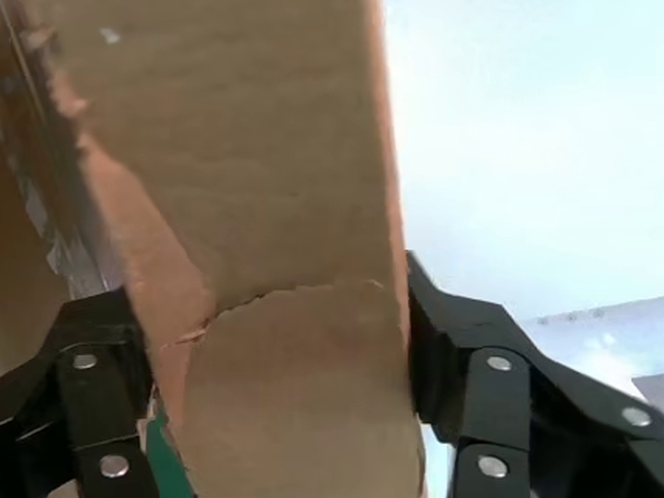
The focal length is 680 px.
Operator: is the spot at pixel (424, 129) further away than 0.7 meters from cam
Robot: Nope.
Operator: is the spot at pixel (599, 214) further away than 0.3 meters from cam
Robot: Yep.
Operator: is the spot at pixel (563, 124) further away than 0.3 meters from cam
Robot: Yep.
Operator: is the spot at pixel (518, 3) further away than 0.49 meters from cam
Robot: Nope.
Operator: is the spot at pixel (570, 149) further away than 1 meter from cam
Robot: Nope.
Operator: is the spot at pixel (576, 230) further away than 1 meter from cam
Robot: Nope.
